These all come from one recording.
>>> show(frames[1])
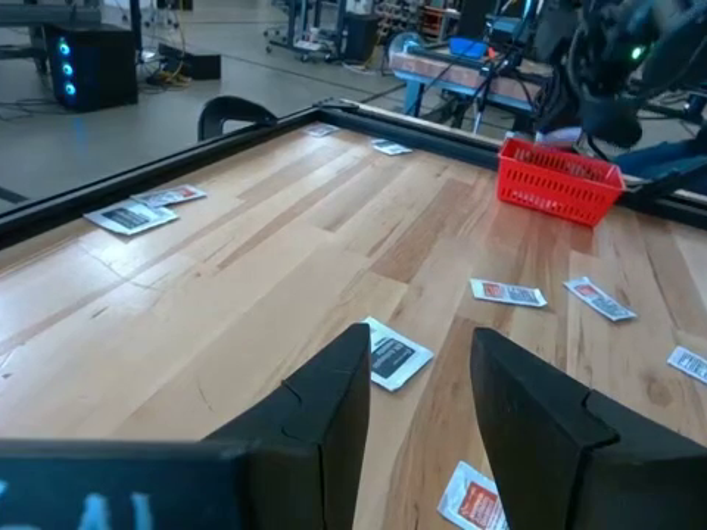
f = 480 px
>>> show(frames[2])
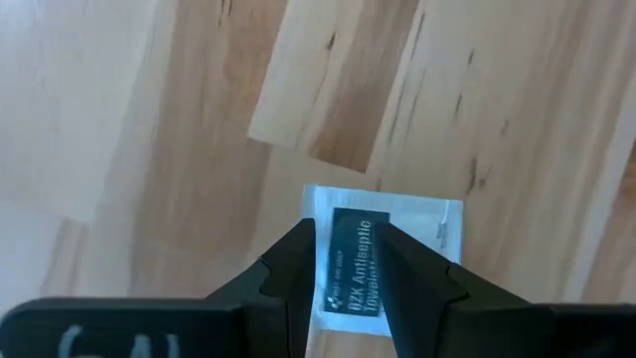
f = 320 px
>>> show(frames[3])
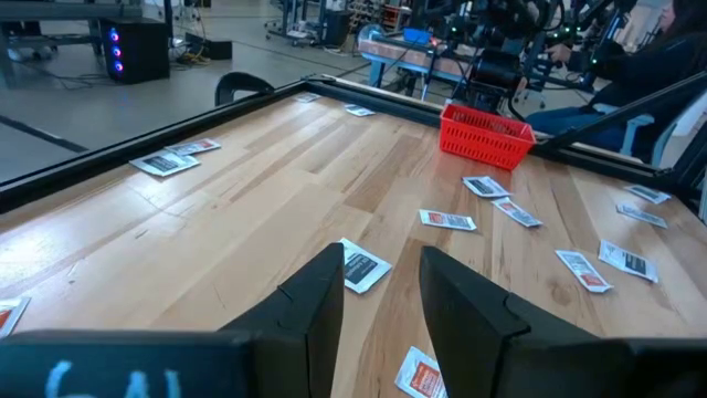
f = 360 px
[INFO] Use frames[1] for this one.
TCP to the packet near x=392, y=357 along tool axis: 19 cm
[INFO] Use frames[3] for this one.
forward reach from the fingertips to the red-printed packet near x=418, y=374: 9 cm
